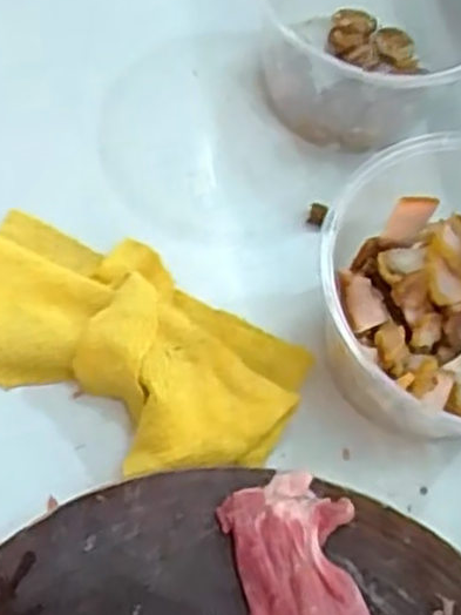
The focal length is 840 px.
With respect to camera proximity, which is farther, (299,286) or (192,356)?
(299,286)

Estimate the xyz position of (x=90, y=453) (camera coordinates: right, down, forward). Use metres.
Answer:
(-0.083, 0.087, 0.492)

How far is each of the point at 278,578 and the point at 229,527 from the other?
1.39 inches

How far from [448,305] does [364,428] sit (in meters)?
0.088

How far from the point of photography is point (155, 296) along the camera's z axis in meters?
0.494

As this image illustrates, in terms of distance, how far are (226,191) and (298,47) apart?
0.116 m

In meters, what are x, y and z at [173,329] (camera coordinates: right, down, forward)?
(-0.034, 0.013, 0.489)

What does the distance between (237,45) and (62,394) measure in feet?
0.941

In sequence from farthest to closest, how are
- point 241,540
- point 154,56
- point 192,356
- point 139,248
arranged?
point 154,56 → point 139,248 → point 192,356 → point 241,540

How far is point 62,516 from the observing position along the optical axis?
434mm

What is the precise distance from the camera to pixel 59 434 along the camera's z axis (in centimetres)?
49.2

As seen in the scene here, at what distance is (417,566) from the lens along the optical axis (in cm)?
44.2

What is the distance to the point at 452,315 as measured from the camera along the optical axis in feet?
1.657

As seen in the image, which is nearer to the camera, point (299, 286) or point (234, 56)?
point (299, 286)

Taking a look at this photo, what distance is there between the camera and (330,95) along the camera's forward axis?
23.20 inches

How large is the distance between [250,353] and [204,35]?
24.7cm

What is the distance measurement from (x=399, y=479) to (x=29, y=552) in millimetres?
217

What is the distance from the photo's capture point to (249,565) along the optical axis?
0.424 m

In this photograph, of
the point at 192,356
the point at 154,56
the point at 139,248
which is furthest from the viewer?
the point at 154,56

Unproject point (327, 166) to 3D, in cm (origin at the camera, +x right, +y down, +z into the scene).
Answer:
(6.7, -9.7, 58.7)

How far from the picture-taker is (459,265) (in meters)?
0.503

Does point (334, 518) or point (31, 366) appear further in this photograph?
point (31, 366)

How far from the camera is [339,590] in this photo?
0.426 m
